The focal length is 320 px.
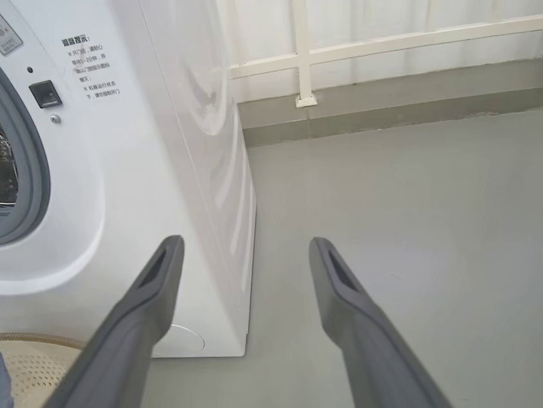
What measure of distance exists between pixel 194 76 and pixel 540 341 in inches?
23.50

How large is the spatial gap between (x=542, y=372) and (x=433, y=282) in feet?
0.591

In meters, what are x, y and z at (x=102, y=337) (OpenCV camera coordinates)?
(-0.036, 0.029, 0.065)

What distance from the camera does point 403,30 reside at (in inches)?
41.00

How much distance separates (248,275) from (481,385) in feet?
1.229

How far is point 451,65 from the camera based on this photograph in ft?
3.818

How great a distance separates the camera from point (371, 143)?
3.288 feet

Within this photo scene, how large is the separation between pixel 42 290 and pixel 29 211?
0.130 metres

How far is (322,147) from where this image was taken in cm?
102.9

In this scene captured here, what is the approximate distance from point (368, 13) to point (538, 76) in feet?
1.829

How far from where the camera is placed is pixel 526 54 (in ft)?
3.716

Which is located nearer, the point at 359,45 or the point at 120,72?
the point at 120,72

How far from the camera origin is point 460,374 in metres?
0.468

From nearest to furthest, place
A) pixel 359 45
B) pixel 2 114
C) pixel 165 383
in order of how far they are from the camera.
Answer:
pixel 2 114
pixel 165 383
pixel 359 45

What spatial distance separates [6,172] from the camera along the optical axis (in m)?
0.429

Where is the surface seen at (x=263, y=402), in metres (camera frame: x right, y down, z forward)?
(-0.012, 0.288, 0.470)

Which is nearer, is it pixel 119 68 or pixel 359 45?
pixel 119 68

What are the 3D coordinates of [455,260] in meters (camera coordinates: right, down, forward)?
(0.333, 0.103, 0.618)

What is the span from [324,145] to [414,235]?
1.464ft

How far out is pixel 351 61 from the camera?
115.3 centimetres

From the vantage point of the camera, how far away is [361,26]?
1030mm

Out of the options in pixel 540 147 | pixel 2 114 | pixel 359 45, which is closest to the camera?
pixel 2 114

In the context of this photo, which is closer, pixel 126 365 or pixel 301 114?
pixel 126 365
